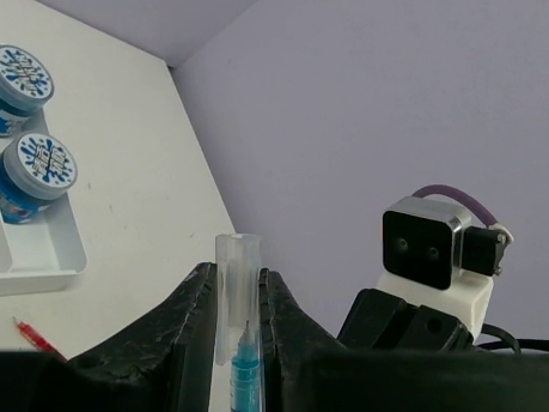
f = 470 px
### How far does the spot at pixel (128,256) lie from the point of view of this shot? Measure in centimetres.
55.5 centimetres

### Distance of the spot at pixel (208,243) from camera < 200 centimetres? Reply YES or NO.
YES

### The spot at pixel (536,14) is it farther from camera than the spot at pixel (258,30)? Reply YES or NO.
NO

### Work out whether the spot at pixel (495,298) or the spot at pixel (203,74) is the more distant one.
the spot at pixel (203,74)

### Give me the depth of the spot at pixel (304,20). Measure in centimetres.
80.7 centimetres

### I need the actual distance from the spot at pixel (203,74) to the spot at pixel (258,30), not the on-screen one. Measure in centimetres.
13.3 centimetres

